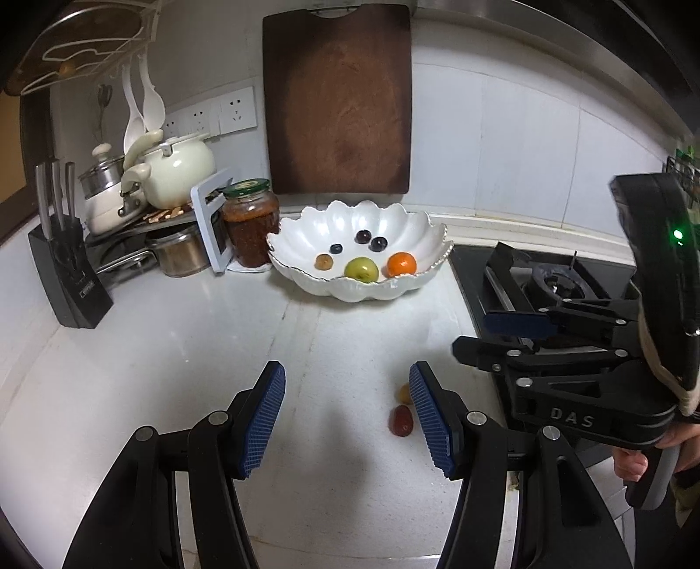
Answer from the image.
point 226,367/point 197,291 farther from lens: Point 197,291
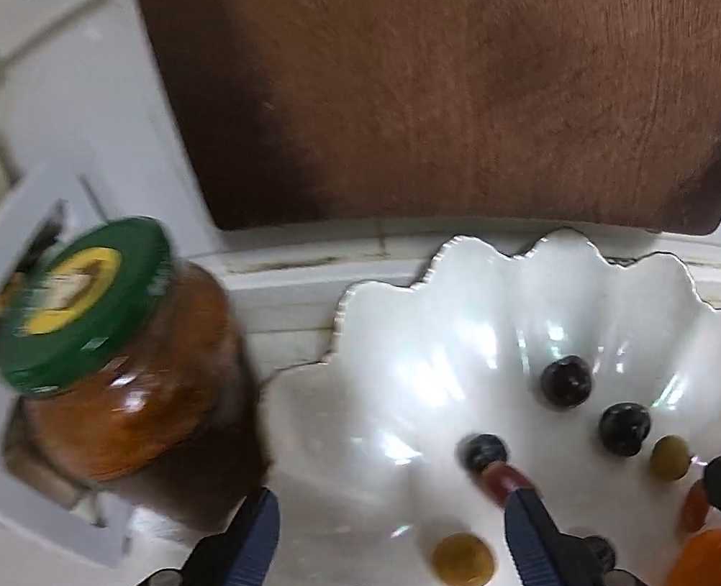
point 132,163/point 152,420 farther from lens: Point 132,163
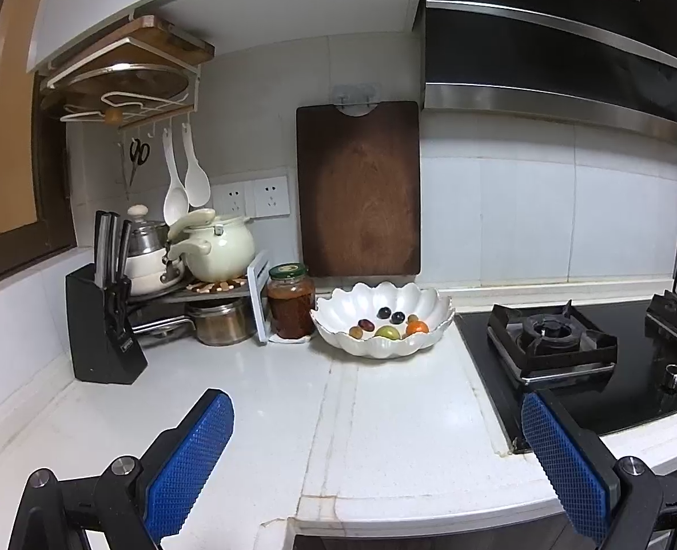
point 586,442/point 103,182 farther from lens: Point 103,182
